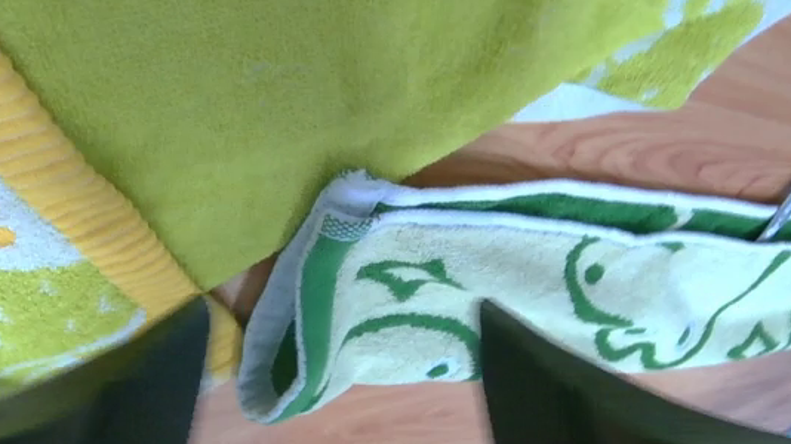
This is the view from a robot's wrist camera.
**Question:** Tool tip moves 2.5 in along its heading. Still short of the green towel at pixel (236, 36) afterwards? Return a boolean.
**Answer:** False

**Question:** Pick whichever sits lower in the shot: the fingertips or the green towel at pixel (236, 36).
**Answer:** The fingertips.

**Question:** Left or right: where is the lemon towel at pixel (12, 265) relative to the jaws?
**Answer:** Left.

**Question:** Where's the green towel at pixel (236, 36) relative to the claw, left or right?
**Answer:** Left.

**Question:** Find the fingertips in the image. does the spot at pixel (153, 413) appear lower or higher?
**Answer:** Lower.

